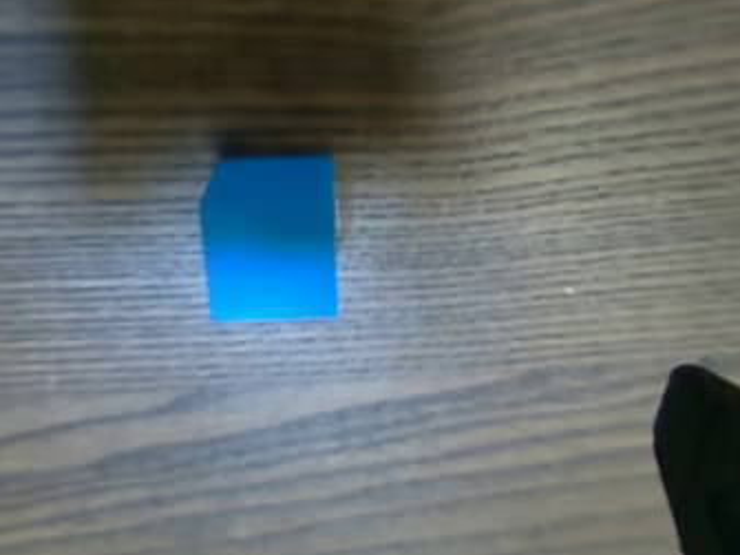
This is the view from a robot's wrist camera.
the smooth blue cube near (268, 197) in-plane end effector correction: 0.01 m left; 0.00 m up.
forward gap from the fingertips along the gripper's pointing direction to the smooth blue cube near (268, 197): 0.05 m.
